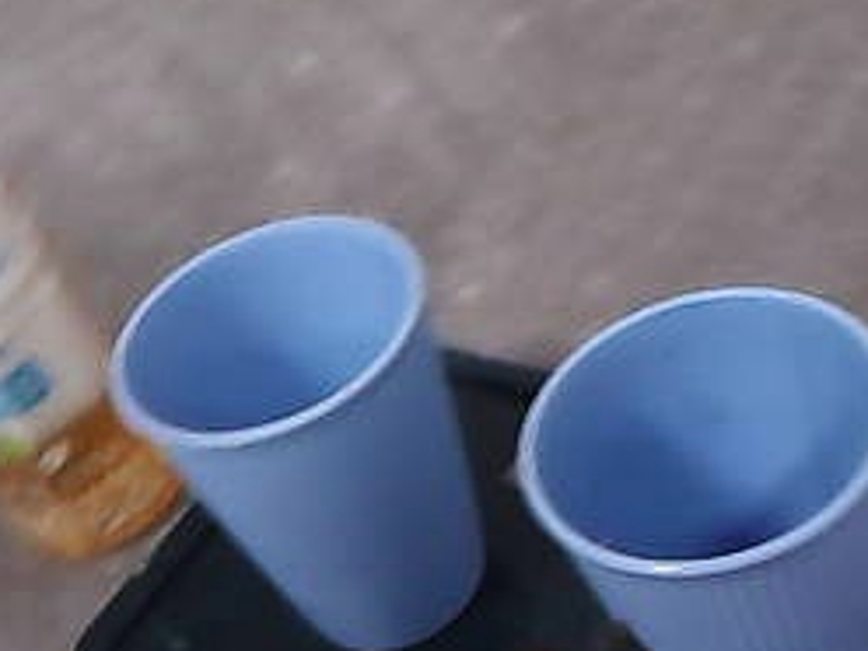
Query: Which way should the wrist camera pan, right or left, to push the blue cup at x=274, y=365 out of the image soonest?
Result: right
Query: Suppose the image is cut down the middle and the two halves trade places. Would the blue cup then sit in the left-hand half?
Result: no
